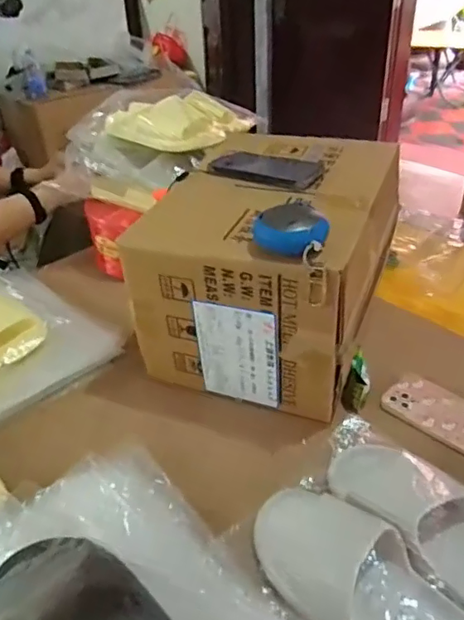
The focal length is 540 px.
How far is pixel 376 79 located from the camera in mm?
2617

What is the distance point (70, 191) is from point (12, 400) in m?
0.422

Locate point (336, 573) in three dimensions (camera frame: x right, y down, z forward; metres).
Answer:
(0.099, 0.250, 0.510)

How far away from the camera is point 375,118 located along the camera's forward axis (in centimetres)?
267.1

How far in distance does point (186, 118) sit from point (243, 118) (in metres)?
0.140

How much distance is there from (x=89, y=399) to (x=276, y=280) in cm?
35.1

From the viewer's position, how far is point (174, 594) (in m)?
0.513

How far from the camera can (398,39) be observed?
8.298 ft

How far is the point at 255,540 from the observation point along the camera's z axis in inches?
22.14

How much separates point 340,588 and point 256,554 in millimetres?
92

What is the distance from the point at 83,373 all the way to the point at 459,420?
0.528m

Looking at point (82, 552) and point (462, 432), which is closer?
point (82, 552)

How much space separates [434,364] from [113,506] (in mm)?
679

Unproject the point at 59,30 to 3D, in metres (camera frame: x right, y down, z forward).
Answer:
(-0.742, -1.200, 2.313)

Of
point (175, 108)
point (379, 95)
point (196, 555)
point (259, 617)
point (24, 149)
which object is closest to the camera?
point (259, 617)

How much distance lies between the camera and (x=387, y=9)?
8.056 feet

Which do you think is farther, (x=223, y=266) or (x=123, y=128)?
(x=123, y=128)

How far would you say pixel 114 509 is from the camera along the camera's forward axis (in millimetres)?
575

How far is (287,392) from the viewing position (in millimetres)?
698

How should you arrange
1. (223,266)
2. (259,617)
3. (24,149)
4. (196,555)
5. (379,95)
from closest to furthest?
(259,617) < (196,555) < (223,266) < (24,149) < (379,95)

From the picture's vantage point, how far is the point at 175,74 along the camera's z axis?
7.975 ft

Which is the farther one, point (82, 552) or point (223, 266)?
point (223, 266)

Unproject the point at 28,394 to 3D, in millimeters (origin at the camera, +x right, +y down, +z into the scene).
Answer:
(-291, 121, 765)
